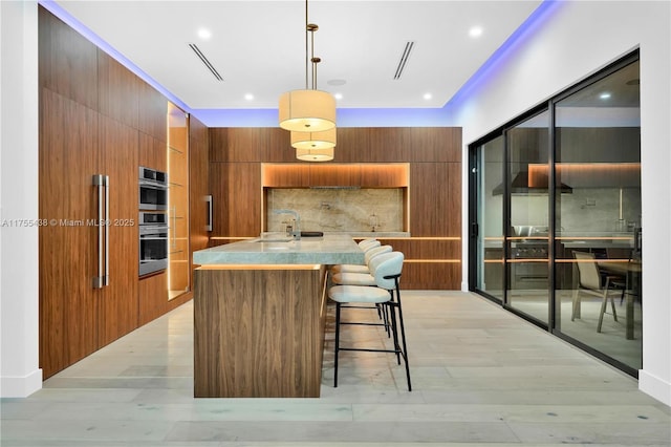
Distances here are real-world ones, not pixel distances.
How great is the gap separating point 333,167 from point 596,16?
4308 millimetres

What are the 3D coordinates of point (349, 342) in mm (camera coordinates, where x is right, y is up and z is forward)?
(133, -1116, 3707)

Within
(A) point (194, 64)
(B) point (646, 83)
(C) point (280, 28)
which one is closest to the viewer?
(B) point (646, 83)

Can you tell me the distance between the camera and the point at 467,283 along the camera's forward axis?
6.52 metres

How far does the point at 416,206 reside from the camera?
6.65 m

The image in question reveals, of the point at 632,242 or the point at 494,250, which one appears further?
the point at 494,250

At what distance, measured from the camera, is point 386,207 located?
7344 mm

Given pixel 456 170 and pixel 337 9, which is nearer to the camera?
pixel 337 9

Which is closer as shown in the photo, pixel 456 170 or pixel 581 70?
pixel 581 70

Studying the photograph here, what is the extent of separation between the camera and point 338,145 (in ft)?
21.9

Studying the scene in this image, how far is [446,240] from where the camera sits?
21.8ft

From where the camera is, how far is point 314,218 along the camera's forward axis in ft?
24.2

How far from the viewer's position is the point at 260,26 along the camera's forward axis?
163 inches

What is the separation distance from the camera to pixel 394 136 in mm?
6664

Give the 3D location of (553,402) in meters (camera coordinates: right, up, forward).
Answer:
(1.39, -1.14, 2.52)

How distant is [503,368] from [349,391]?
129 cm

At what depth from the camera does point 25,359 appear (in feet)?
8.64

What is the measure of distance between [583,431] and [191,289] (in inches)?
200

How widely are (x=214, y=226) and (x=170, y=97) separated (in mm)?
2175

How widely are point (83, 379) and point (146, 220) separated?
6.39ft

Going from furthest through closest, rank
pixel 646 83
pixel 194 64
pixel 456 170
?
pixel 456 170, pixel 194 64, pixel 646 83

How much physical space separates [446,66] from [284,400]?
4467mm

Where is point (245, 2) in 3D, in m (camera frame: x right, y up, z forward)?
(-0.84, 2.06, 3.70)
